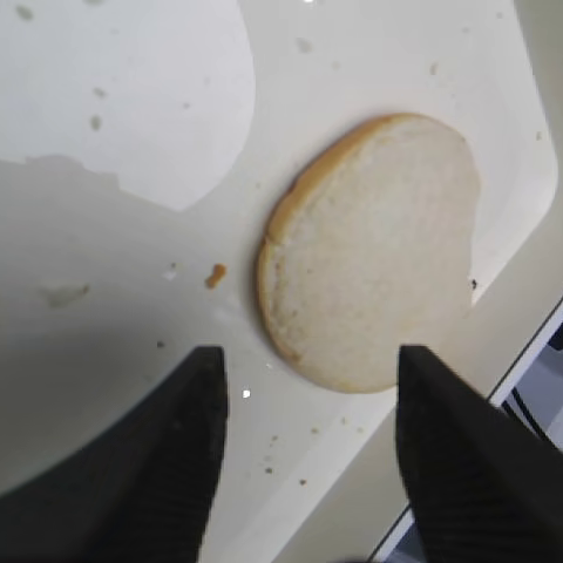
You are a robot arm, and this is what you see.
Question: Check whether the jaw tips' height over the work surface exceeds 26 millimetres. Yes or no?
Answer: Yes

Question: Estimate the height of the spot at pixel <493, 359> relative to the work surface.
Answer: Its height is 17 millimetres.

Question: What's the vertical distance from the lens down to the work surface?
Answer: The camera is at 130 millimetres.

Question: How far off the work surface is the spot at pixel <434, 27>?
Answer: Its height is 0 millimetres.

